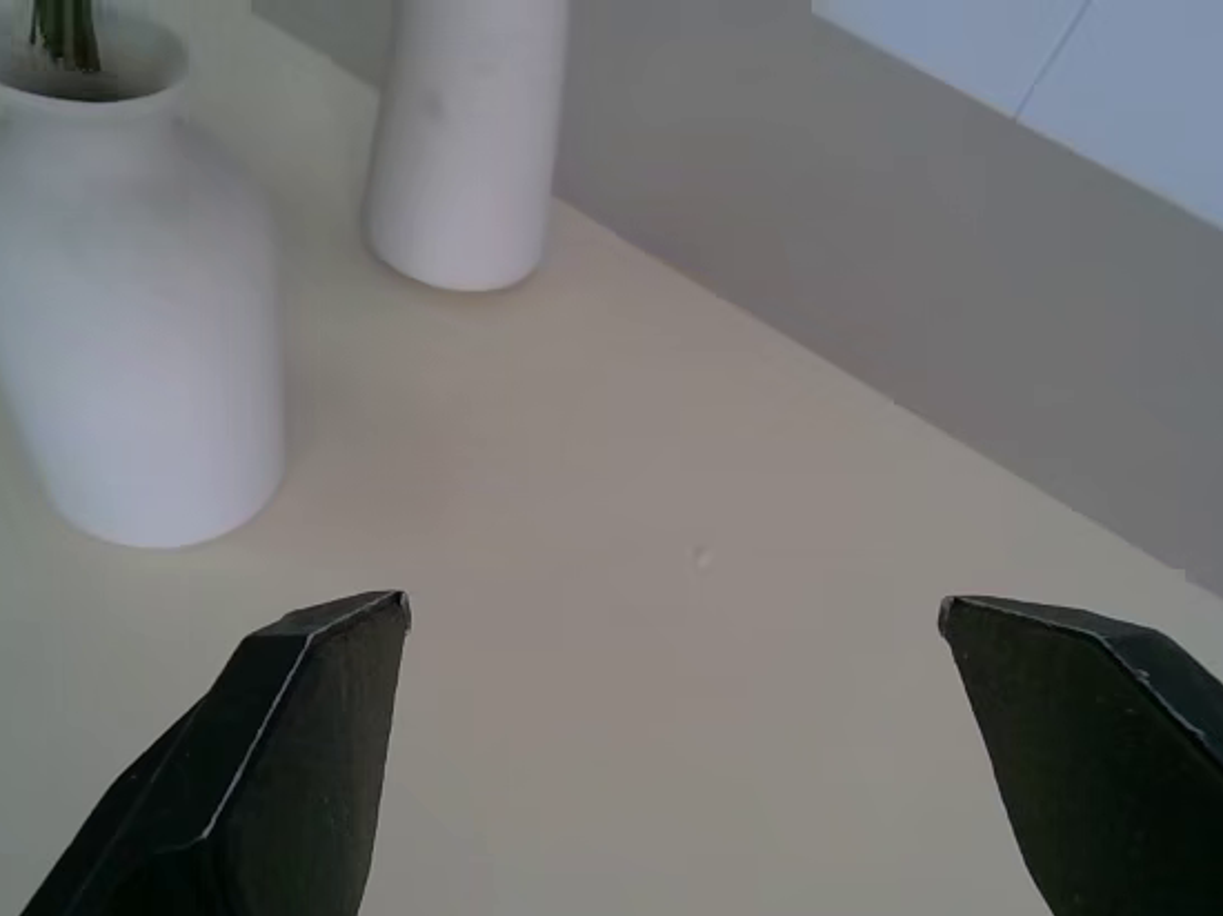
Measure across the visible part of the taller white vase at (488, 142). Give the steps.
Real span ≈ 7.3 cm
Edges: (376, 127), (557, 152)
Span in the image = √((557 - 376)² + (152 - 127)²) = 183 px
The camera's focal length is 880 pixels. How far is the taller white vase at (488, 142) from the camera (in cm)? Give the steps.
Distance = focal length × real span / span in the image = 880 × 7.3 / 183 = 35.1 cm
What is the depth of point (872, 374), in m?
0.46
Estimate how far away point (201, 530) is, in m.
0.28
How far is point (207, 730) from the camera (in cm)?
6.6
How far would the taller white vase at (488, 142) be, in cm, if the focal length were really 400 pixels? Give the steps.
Distance = focal length × real span / span in the image = 400 × 7.3 / 183 = 16.0 cm
